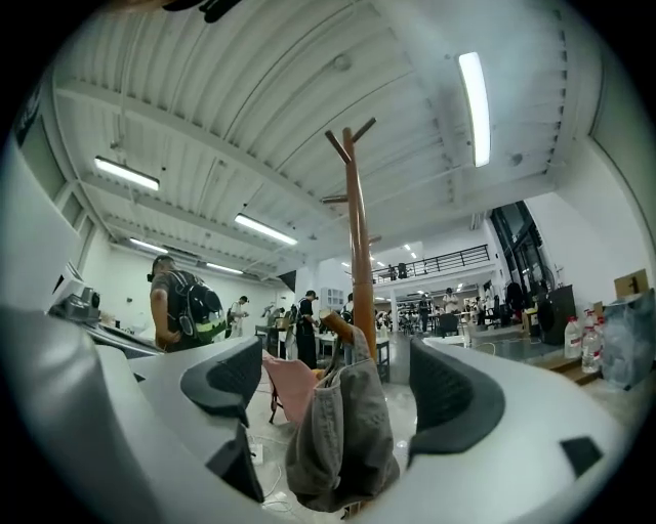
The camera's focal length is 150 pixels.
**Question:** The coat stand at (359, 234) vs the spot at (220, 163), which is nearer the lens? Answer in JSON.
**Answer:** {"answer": "coat stand at (359, 234)"}

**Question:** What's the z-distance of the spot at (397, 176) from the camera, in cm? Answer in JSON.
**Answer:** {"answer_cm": 199.4}

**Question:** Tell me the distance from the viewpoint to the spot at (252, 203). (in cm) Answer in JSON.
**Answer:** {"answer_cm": 249.2}

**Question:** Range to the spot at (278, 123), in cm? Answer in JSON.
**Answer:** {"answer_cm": 128.6}

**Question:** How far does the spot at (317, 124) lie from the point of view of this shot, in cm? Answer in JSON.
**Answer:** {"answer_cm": 133.3}

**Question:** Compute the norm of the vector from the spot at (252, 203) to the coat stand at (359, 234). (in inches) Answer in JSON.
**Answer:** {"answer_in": 112.1}

